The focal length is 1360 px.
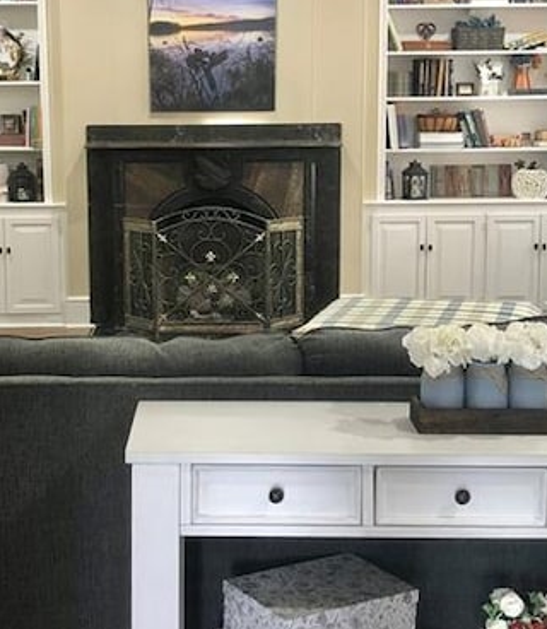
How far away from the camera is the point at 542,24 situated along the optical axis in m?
8.76

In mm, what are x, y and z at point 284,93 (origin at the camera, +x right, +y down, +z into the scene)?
(66, -1366, 8505)

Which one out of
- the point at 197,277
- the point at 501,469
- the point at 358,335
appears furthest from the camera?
the point at 197,277

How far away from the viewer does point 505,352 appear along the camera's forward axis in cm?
268

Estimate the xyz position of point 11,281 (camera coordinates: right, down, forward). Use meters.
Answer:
(-1.67, -0.21, 8.61)

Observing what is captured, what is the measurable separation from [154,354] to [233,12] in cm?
572

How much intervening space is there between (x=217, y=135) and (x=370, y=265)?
4.29ft

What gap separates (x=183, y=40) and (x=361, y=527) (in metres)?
6.24

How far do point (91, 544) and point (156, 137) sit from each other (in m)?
5.43

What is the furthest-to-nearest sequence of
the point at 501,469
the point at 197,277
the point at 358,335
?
the point at 197,277 > the point at 358,335 > the point at 501,469

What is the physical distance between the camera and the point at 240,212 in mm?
8198

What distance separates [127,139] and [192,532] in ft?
19.3

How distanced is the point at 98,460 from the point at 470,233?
6014 mm

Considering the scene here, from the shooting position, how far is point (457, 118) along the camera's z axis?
28.5ft

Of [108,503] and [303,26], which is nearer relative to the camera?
[108,503]

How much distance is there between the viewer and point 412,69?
8.65 meters

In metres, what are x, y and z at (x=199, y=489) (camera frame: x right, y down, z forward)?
(-0.14, 0.33, 2.54)

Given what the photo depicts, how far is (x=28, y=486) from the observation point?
294cm

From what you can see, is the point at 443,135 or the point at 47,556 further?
the point at 443,135

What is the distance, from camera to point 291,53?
27.8ft

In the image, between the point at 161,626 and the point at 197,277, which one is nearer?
the point at 161,626

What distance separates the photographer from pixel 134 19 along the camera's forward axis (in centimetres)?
839

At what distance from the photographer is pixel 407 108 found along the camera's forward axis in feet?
28.9
